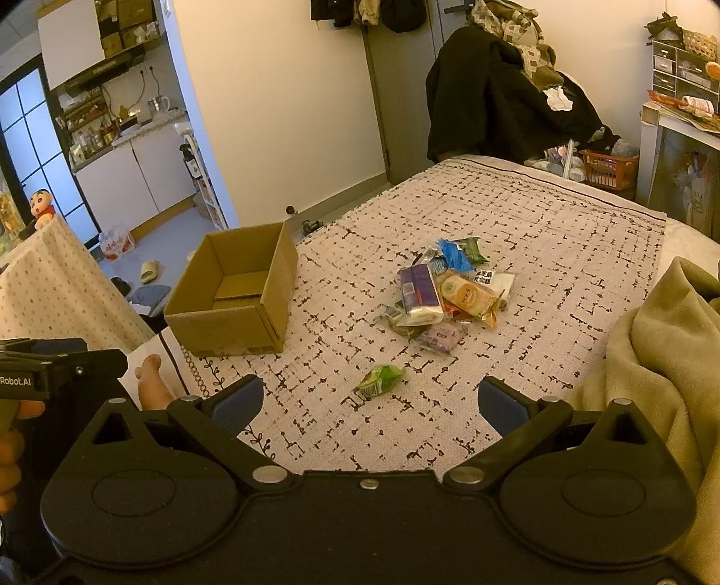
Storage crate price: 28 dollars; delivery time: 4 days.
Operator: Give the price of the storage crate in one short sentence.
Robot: The storage crate costs 28 dollars.
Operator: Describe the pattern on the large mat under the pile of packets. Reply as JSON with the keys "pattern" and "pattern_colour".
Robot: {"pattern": "broken, irregular lines", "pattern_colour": "black"}
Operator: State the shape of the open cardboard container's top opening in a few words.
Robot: Roughly rectangular
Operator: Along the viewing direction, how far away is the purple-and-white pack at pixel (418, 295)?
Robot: 40.4 cm
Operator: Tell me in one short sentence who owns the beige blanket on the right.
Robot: I can't tell from the photo who owns the blanket.
